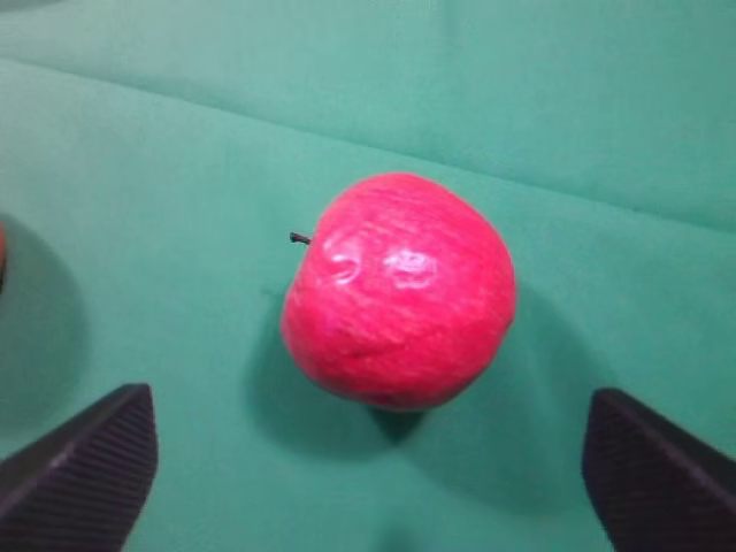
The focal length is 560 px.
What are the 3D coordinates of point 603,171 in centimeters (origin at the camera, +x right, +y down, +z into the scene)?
(10.0, -4.2, 23.9)

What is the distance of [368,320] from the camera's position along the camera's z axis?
6.10 inches

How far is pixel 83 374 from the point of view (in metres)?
0.23

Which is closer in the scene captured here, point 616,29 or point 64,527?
point 64,527

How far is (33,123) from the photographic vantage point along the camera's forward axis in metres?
0.24

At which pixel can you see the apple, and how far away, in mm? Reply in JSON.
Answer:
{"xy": [399, 291], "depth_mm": 155}

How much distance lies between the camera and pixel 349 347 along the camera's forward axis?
0.521ft

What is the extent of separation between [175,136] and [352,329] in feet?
0.44

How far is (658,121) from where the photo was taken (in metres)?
0.24

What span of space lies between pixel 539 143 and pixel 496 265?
0.10m

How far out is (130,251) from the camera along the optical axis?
0.23 meters

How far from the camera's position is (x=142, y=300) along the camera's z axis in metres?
0.23

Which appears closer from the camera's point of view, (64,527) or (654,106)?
(64,527)

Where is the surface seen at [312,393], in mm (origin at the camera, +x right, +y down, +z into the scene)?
(-22, 49, 229)

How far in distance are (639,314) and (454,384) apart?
109 millimetres

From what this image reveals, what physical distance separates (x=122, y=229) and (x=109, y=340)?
46mm

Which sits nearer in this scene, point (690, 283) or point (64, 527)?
point (64, 527)

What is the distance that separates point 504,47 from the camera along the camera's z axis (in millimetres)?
244
